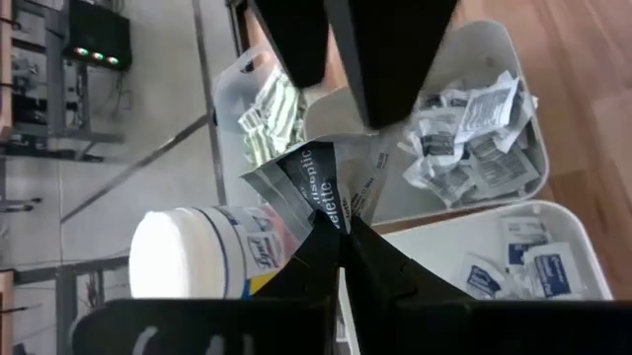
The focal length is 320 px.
> Say how far the dark-printed sachet @ [315, 187] is from point [184, 67].
~266.9 centimetres
> Now determine: the dark-printed sachet @ [315, 187] or point [127, 125], which is farther from the camera?
Point [127, 125]
> what is distance of point [184, 67] to the camera
~241.1 centimetres
> Depth to point [155, 325], please.
~3.4 centimetres
> depth of point [399, 241]
~34.3 centimetres
> Tell me the distance from the camera to point [426, 199].
~32.6 centimetres
